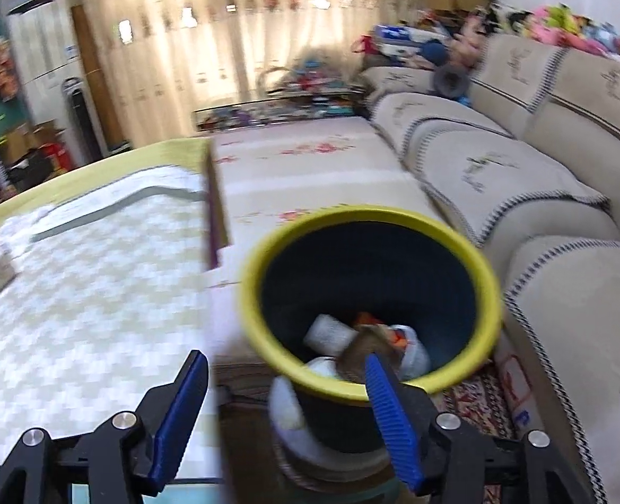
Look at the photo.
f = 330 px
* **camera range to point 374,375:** 100 millimeters.
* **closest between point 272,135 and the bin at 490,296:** The bin at 490,296.
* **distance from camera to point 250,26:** 2259 millimeters.
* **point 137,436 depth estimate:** 63 millimeters.
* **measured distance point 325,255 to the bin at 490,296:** 194 millimeters.
